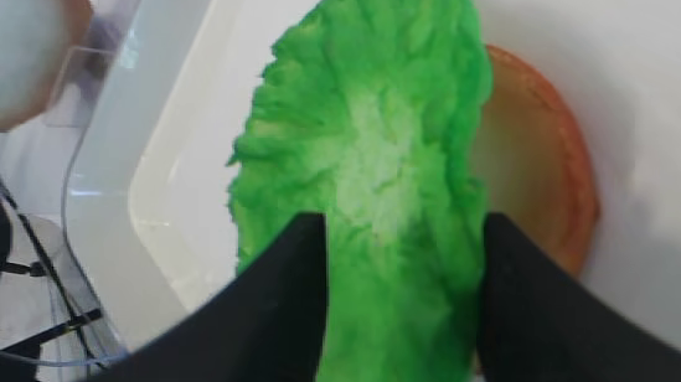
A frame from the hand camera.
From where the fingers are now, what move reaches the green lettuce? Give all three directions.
Left 0.8 centimeters; up 3.0 centimeters; forward 1.8 centimeters.

